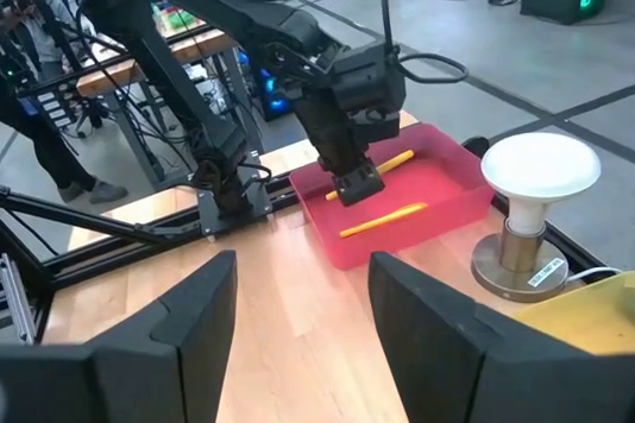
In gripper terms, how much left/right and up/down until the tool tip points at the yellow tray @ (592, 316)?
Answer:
In the plane at right angles to the fingers, the tool must move to align with the yellow tray @ (592, 316) by 33.1 centimeters right and 18.4 centimeters down.
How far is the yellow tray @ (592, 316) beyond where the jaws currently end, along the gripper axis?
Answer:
The yellow tray @ (592, 316) lies ahead of the gripper tips, along the gripper axis, by 23.5 centimeters.
